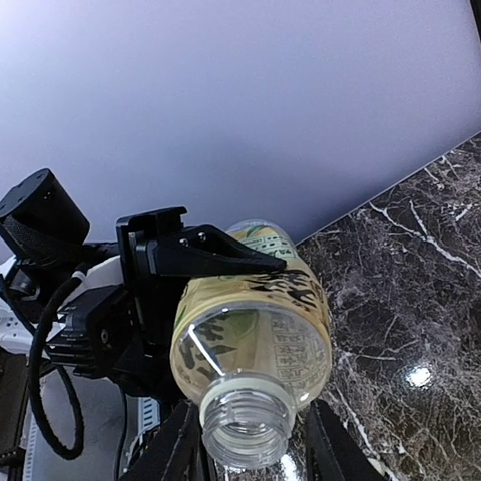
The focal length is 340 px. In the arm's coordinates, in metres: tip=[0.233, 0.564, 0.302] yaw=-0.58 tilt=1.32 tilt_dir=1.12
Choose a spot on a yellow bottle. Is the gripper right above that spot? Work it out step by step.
Yellow bottle: at (252, 350)
Spot straight below the gripper: (253, 415)
Error right in the picture ≈ -0.003 m
Error up in the picture ≈ 0.027 m
Picture right, in the arm's axes = (cos(yaw), sin(yaw)) = (cos(-0.58), sin(-0.58)) = (0.836, -0.548)
Picture up, in the arm's axes = (-sin(yaw), cos(yaw)) = (0.548, 0.836)
Move = error right × picture right + error up × picture up = -0.003 × (0.836, -0.548) + 0.027 × (0.548, 0.836) = (0.012, 0.024) m
Goal = tip + move = (0.233, 0.564) + (0.012, 0.024) = (0.245, 0.588) m
Length of the move = √(0.012² + 0.024²) = 0.027 m
Lined up (within 0.02 m)? 0.027 ≥ 0.02, so no
